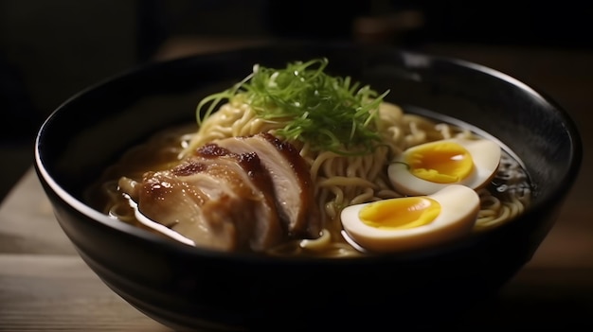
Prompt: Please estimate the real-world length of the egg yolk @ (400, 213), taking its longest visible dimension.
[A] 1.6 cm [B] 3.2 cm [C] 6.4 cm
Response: [B]

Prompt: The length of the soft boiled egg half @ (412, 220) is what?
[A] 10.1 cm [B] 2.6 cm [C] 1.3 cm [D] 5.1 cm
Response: [D]

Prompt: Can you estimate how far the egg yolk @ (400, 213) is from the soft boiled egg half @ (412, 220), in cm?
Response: 0.8 cm.

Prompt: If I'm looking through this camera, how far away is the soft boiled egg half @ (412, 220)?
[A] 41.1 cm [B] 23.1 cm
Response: [A]

